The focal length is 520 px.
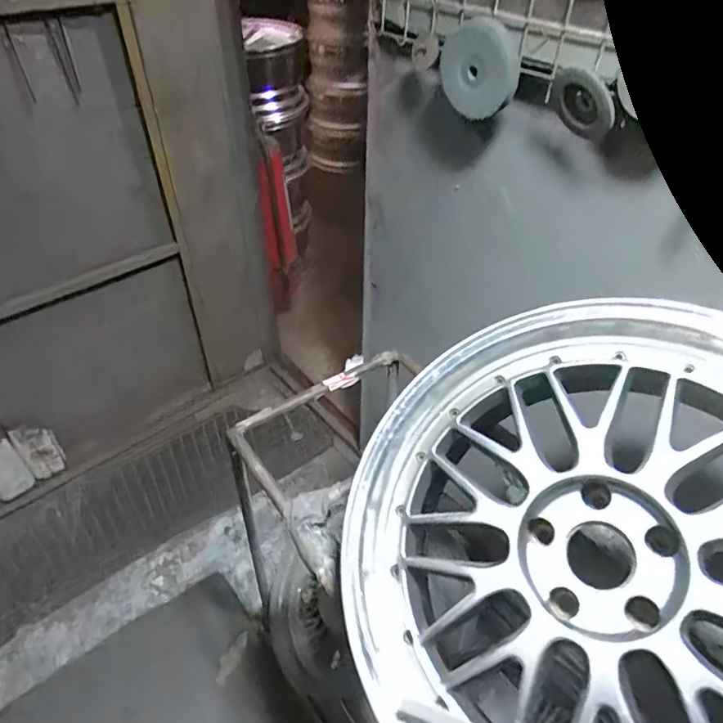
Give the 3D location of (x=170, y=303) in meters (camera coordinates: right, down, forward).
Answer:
(-0.580, -0.178, 1.589)

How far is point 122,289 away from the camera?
1474 mm

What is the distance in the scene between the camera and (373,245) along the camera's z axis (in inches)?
44.89

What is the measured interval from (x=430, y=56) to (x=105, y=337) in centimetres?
131.4

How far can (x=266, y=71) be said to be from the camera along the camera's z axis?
5.636 feet

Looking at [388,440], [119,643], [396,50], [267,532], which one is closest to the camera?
[388,440]

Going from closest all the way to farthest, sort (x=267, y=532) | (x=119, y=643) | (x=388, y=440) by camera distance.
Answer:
(x=388, y=440), (x=119, y=643), (x=267, y=532)

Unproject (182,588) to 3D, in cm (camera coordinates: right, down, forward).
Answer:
(-44.5, 56.5, 130.3)

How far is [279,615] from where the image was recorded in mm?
1057

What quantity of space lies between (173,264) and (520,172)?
97.8 cm

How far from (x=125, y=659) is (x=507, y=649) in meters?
1.063

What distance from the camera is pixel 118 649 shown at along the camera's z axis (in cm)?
120.9

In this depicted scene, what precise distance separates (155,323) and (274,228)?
1.599 feet

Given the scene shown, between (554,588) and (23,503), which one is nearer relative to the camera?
(554,588)

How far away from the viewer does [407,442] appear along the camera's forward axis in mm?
623

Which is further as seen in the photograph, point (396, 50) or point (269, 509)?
point (269, 509)

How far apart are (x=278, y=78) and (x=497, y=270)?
3.957ft

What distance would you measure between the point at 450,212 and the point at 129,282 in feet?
3.075

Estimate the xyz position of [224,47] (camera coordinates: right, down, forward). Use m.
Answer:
(-0.297, -0.683, 1.136)

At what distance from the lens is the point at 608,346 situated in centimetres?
57.2

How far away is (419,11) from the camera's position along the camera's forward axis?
803mm

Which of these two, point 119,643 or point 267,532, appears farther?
point 267,532

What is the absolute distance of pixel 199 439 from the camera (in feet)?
5.176
